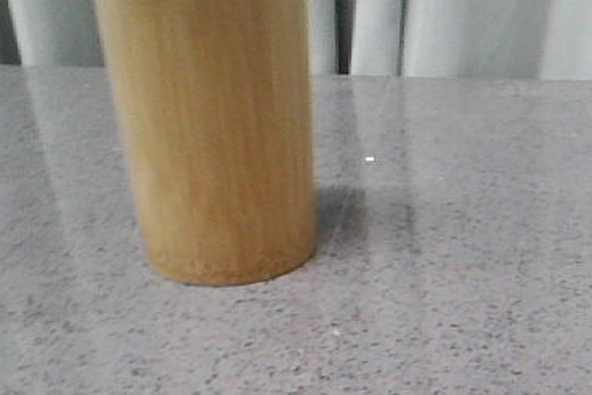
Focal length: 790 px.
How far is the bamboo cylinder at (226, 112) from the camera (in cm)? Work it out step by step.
Actual span: about 7.8 cm
Opposite edges: (116, 119), (310, 108)
Span in pixels = sqrt((310 - 116)^2 + (119 - 108)^2) = 194 px
Distance = focal length * actual span / span in pixels = 790 * 7.8 / 194 = 31.8 cm
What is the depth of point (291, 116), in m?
0.328
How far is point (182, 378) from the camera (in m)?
0.286
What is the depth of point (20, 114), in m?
0.559
